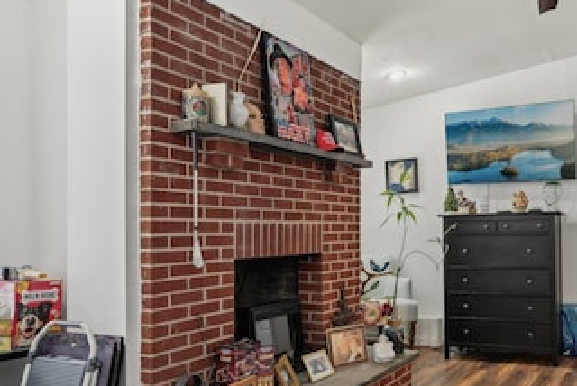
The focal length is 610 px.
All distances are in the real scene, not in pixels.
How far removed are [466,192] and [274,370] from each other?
3.07 metres

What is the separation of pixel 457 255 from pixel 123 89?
3224 millimetres

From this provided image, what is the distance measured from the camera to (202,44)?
9.58 feet

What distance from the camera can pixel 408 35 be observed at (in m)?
4.17

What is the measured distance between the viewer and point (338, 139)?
3.88 metres

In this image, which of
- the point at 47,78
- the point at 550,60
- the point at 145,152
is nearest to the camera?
the point at 145,152

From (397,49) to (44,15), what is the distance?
2.33 m

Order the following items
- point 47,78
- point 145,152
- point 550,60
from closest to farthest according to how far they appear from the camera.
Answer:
point 145,152 < point 47,78 < point 550,60

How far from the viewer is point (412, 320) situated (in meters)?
5.53

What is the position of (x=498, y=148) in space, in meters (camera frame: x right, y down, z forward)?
(1.89, -0.40, 5.21)

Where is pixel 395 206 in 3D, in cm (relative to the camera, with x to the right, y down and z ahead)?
(108, 13, 593)

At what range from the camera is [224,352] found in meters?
2.86

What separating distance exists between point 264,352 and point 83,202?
104cm

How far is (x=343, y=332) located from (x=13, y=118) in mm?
2117

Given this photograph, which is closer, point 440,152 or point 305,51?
point 305,51

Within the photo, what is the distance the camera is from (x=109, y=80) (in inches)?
108

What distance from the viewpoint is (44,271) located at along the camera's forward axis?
3314mm

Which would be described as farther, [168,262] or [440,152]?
[440,152]

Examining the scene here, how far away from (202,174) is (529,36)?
2.90 m

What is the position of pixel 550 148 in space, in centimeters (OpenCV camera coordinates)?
(228, -39, 498)

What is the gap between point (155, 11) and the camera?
2686mm

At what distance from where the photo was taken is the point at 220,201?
2968mm

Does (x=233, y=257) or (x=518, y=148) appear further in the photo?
(x=518, y=148)
